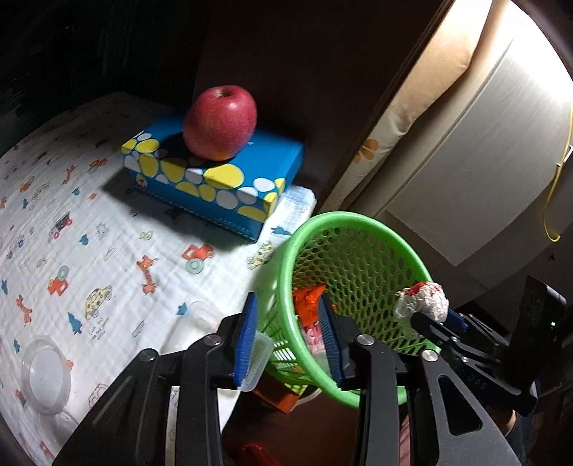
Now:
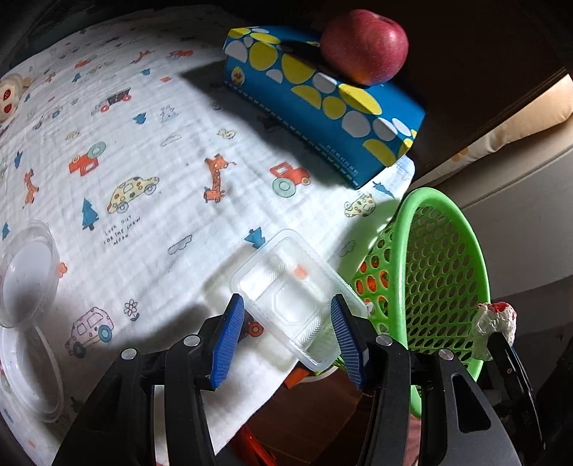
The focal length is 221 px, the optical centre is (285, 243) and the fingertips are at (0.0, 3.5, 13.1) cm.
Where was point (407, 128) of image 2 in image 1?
[270, 181]
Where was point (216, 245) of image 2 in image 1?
[160, 323]
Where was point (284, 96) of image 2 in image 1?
[174, 192]
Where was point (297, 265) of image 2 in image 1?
[216, 321]
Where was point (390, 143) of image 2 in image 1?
[255, 204]
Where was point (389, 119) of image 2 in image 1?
[250, 183]
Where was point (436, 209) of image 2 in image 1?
[337, 227]
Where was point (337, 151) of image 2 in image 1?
[227, 220]
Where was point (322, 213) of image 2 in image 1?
[228, 276]
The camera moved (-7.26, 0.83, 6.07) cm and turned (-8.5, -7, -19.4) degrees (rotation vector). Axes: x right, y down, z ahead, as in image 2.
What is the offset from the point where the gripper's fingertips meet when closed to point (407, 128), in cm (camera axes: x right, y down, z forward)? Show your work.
In image 1: (270, 181)
Lens distortion: too large to triangulate
Depth by eye ≈ 16.2 cm
Right of the camera ≈ 11.3 cm
Down from the camera ≈ -10.7 cm
Offset = (right, down, depth) - fingertips = (11.3, -10.7, 16.2) - (0.0, 3.5, 13.1) = (11.3, -14.2, 3.1) cm
Between the fingers? no
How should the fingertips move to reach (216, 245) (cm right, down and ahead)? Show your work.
In image 1: (160, 323)
Lens distortion: too large to triangulate
Depth by eye ≈ 15.8 cm
Right of the camera ≈ -5.1 cm
Down from the camera ≈ 0.1 cm
Offset = (right, down, depth) - fingertips = (-5.1, 0.1, 15.8) - (0.0, 3.5, 13.1) = (-5.1, -3.4, 2.7) cm
Between the fingers? no
